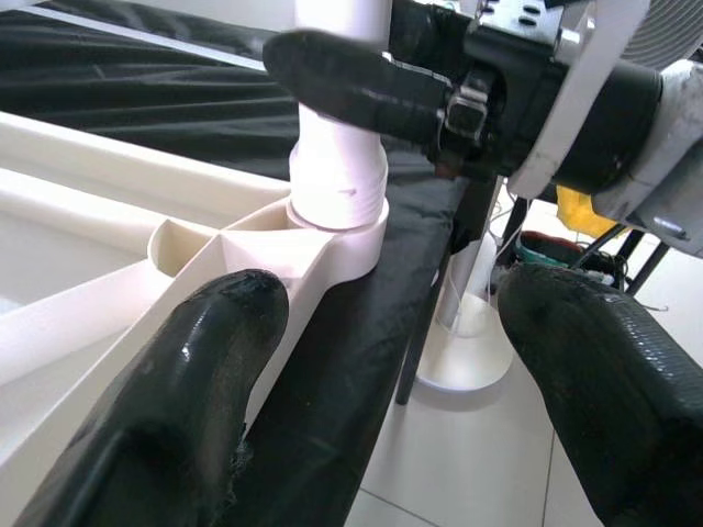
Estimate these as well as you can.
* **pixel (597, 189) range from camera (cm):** 15
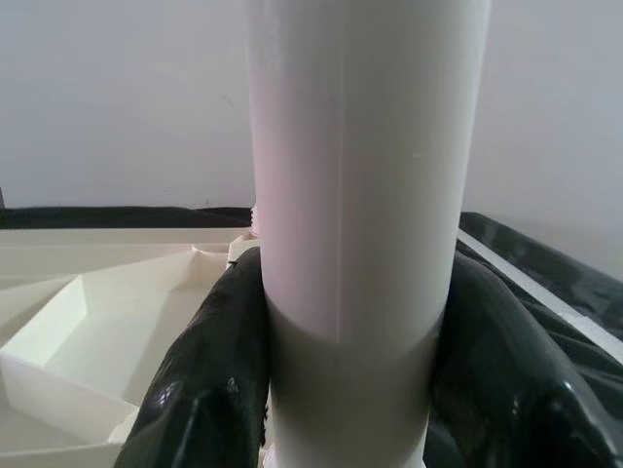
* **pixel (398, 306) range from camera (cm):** 6
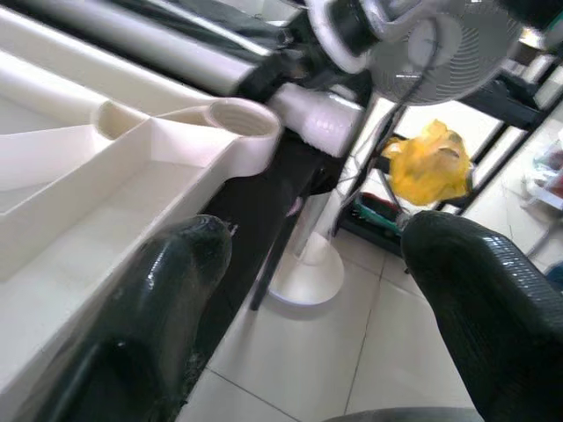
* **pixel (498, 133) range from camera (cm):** 104
